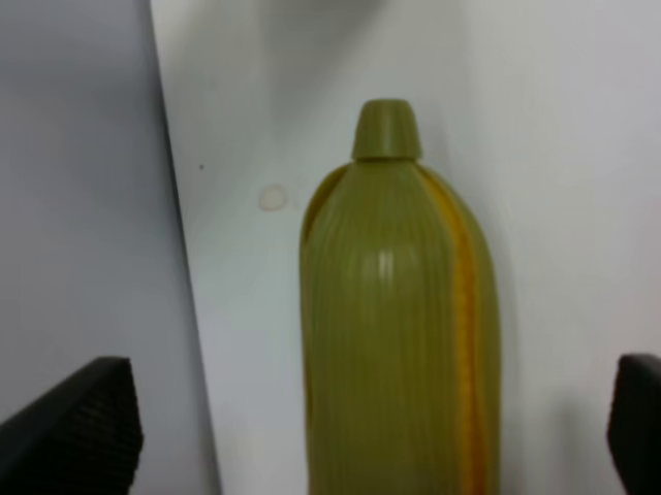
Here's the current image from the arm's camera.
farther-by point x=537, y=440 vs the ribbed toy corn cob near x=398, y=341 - 4 cm.
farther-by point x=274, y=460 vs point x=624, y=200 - 5 cm.
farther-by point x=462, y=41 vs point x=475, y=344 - 3 cm.
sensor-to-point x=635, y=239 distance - 16 cm.
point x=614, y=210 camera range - 16 cm.
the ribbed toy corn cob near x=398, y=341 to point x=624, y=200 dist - 7 cm.
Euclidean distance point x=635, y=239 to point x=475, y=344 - 5 cm.
